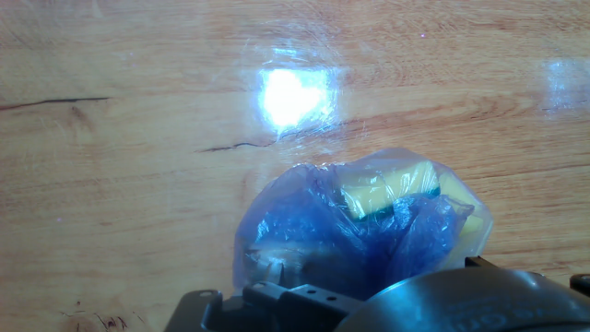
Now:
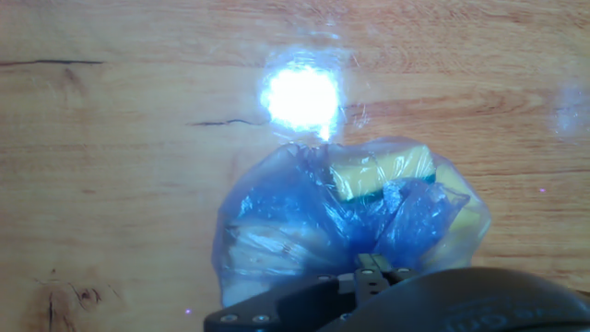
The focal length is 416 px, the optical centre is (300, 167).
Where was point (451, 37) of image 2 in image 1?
[441, 48]
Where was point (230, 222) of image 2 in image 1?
[249, 246]
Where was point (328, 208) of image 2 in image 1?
[343, 228]
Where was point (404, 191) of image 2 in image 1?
[413, 207]
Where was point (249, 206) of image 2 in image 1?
[266, 229]
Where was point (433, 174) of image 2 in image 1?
[438, 188]
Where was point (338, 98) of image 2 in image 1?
[338, 114]
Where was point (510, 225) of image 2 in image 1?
[510, 222]
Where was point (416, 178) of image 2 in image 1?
[422, 193]
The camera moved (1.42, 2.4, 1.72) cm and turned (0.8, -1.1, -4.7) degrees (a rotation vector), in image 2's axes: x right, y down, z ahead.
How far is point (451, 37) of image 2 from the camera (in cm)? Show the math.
Same point in image 1: (441, 48)
Lens distortion: small
Without the rotation = (441, 48) rotated by (-0.8, 1.1, 4.7) degrees = (459, 66)
Parallax in y = 66 - 37 = 29 px
Pixels from centre = 66 - 167 = -101 px
Depth = (focal length * move down - pixels from centre * move ahead) / parallax = (416 * 2.4 - (-101) * 1.72) / 29 = (998.4 - (-173.72)) / 29 = 1172.12 / 29 = 40.4 cm
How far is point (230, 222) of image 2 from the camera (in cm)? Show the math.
Same point in image 1: (249, 246)
Lens distortion: small
Without the rotation = (249, 246) rotated by (-0.8, 1.1, 4.7) degrees = (250, 248)
Parallax in y = 248 - 222 = 26 px
Pixels from centre = 248 - 167 = 81 px
Depth = (focal length * move down - pixels from centre * move ahead) / parallax = (416 * 2.4 - 81 * 1.72) / 26 = (998.4 - 139.32) / 26 = 859.08 / 26 = 33.0 cm
